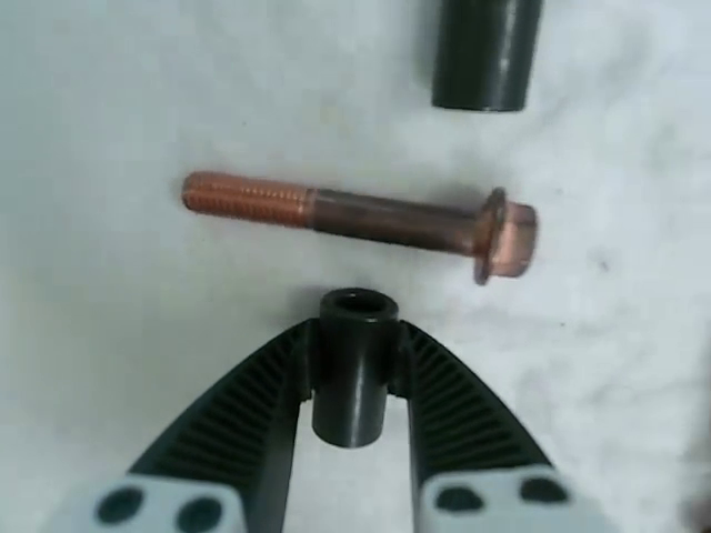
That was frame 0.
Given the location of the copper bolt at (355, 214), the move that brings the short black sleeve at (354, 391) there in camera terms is 0.1 centimetres to the right, 4.4 centimetres up and 0.1 centimetres back.
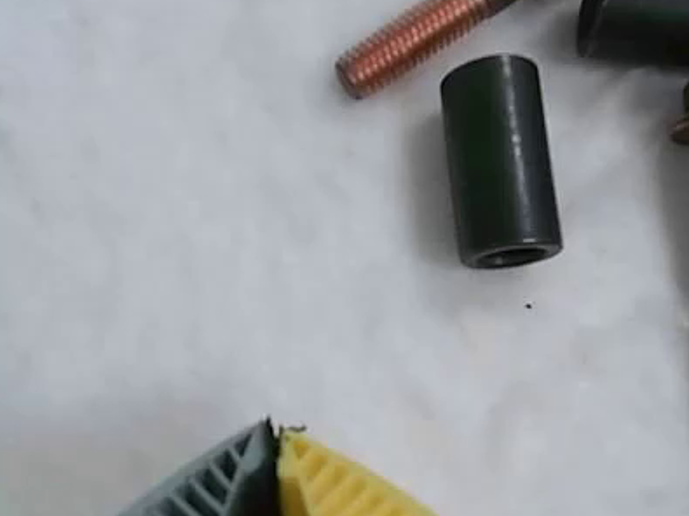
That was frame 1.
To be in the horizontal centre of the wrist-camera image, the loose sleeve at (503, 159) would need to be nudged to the left.
